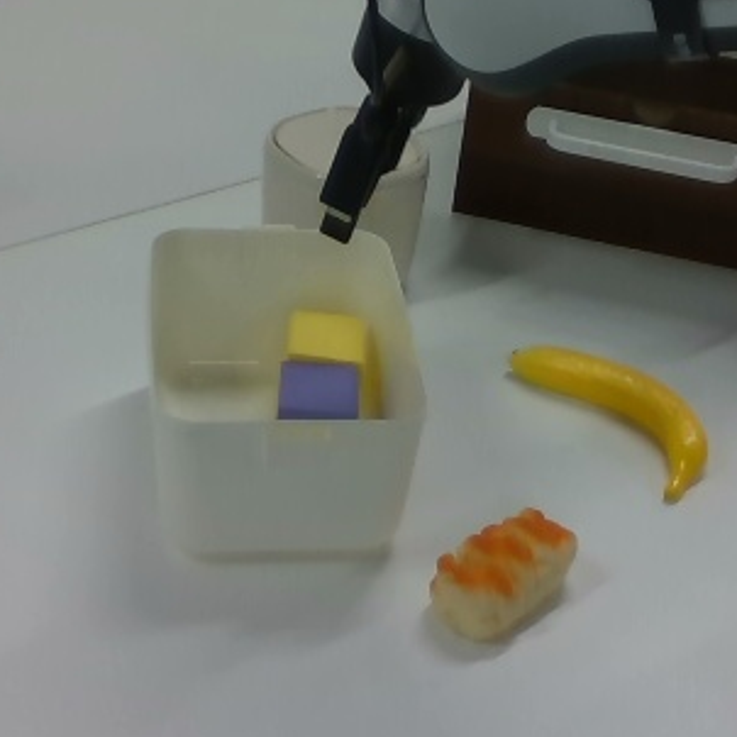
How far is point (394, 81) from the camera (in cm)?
90.5
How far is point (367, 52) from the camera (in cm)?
90.9
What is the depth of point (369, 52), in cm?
90.6
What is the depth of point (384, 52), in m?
0.897
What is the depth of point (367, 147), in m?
0.906
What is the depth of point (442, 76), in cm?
90.3
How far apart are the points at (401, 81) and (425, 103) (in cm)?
2.3
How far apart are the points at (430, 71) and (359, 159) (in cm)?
6.9
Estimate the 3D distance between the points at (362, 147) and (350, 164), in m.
0.018
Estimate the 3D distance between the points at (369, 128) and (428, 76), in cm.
4.9
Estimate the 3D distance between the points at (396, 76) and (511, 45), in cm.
19.0
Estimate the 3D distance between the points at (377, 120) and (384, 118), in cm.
0.5
